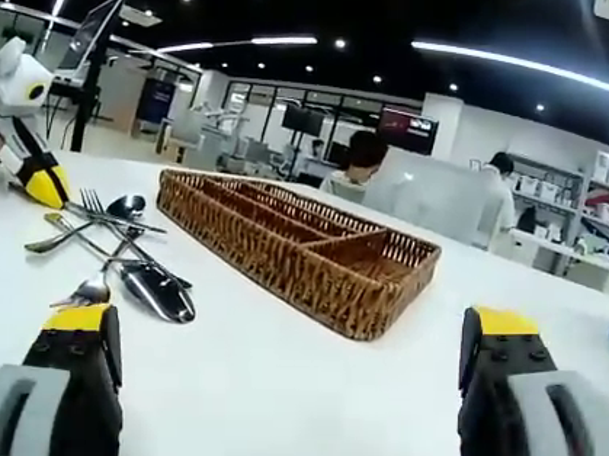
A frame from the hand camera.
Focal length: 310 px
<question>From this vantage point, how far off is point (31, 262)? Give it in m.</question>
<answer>It's about 0.172m away.</answer>
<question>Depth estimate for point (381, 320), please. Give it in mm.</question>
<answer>It's about 238mm away.</answer>
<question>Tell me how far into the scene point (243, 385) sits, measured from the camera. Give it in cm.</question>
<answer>Roughly 17.0cm from the viewpoint.</answer>
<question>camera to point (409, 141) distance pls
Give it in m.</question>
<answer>I'd say 2.931m.</answer>
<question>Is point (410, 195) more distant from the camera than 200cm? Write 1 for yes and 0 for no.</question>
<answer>0</answer>
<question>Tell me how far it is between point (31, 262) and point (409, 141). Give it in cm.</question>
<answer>~318.0cm</answer>
